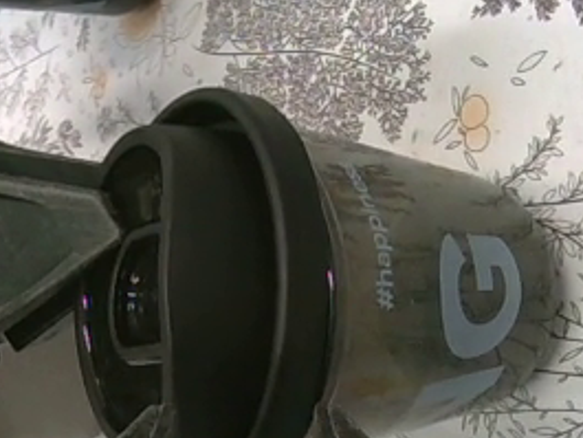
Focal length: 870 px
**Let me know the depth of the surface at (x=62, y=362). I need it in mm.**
~398 millimeters

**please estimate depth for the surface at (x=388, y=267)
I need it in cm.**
~17.8 centimeters

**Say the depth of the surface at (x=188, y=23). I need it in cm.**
~37.9 centimeters

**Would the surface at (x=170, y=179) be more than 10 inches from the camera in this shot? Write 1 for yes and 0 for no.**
0

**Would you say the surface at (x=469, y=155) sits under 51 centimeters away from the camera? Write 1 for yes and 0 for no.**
1

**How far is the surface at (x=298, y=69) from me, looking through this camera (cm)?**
~31.7 centimeters

